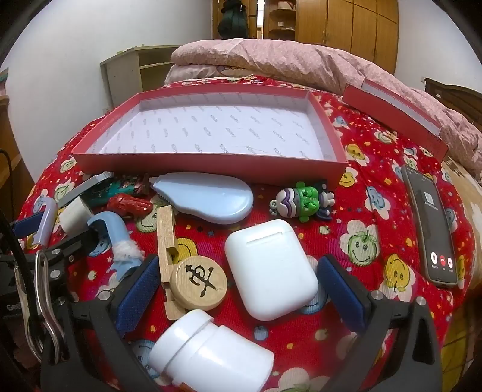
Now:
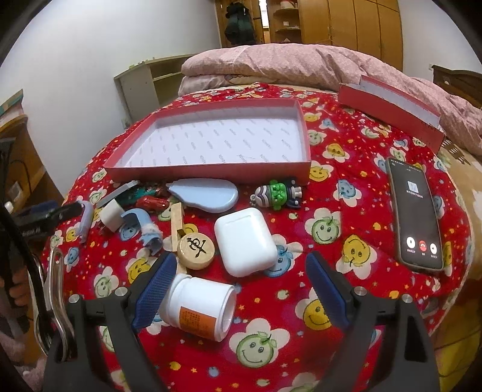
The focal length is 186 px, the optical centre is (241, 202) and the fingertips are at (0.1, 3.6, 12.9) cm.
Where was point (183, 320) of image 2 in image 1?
out of view
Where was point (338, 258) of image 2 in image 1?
[380, 282]
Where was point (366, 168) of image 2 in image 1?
[389, 175]
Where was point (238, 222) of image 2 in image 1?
[264, 242]
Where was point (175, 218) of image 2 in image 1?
[163, 230]
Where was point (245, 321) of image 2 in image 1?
[277, 373]
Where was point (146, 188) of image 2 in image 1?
[121, 182]
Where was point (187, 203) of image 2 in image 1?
[180, 207]
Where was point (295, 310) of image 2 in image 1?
[335, 350]
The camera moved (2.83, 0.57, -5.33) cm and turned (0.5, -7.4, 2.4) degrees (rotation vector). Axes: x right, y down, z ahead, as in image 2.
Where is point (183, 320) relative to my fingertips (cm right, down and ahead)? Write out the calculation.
Same point in image 1: out of view, so can't triangulate
Depth by eye: about 9.2 cm
Right of the camera: about -3.5 cm
Down from the camera: about 7.1 cm
Offset = (right, down, depth) - fingertips = (-3.5, 7.1, 9.2) - (0.1, 3.6, 12.9) = (-3.6, 3.5, -3.7) cm
Between the fingers? no
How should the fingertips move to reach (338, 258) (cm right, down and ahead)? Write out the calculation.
Same point in image 1: (380, 282)
Lens distortion: too large to triangulate
Depth by eye: about 13.1 cm
Right of the camera: about 7.9 cm
Down from the camera: about 4.5 cm
Offset = (right, down, depth) - fingertips = (7.9, 4.5, 13.1) - (0.1, 3.6, 12.9) = (7.8, 0.9, 0.2) cm
Between the fingers? no
